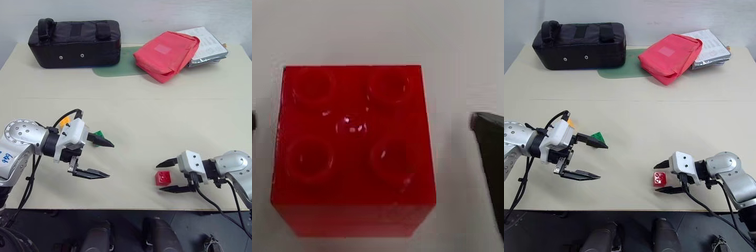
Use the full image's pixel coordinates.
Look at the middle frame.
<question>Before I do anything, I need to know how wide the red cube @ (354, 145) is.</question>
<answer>approximately 32 mm</answer>
